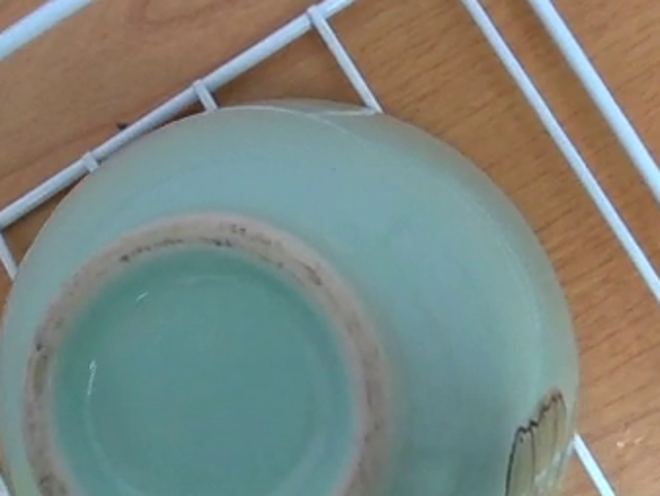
[request] Need to know the nearer one: the spot at pixel <32, 461> or the spot at pixel <469, 20>.
[reply] the spot at pixel <32, 461>
[request] Need to know the nearer one: the spot at pixel <580, 407> or the spot at pixel <129, 469>.
[reply] the spot at pixel <129, 469>
[request] Calculate the distance from the spot at pixel <469, 20> to the spot at pixel <129, 469>. A rough figure will do.
[reply] approx. 12 cm
